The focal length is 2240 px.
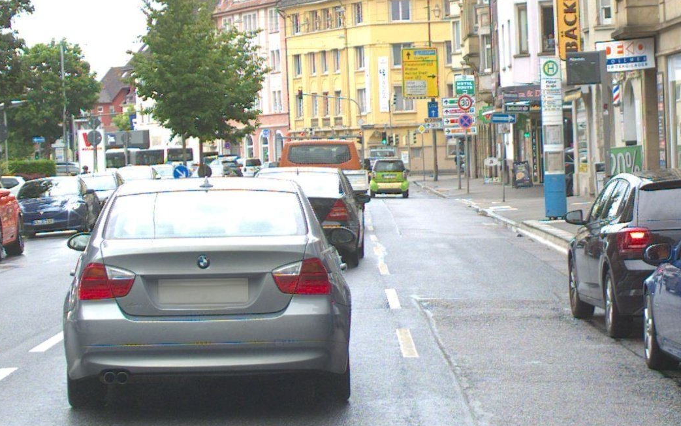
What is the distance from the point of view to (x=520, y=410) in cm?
1351

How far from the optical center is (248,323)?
12635mm

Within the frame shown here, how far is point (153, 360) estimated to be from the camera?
1260 centimetres

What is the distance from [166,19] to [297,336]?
156 ft

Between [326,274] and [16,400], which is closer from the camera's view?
[326,274]

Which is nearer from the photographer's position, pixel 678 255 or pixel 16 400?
pixel 16 400

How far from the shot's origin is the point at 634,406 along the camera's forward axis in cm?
1398

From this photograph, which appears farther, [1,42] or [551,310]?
[1,42]

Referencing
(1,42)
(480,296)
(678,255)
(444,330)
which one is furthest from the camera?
(1,42)

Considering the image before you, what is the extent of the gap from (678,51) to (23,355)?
33599 millimetres

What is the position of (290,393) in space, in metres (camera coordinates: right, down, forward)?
(-0.28, 1.01, 12.70)

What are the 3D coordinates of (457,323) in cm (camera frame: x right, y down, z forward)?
(107, 100, 2047)

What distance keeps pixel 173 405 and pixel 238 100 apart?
45.8 metres

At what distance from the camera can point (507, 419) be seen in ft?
43.1

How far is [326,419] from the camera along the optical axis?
13008 mm

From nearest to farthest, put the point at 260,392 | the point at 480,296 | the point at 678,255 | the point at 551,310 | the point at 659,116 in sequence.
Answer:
1. the point at 260,392
2. the point at 678,255
3. the point at 551,310
4. the point at 480,296
5. the point at 659,116

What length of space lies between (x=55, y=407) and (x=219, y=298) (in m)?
1.51

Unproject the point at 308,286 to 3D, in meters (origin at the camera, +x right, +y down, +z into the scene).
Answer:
(-0.18, 0.41, 12.69)

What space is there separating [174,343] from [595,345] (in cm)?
651

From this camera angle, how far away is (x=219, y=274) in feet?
41.6

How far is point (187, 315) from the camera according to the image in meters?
12.7

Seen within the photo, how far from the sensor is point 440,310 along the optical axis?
887 inches

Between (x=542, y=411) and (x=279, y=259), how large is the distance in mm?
2080
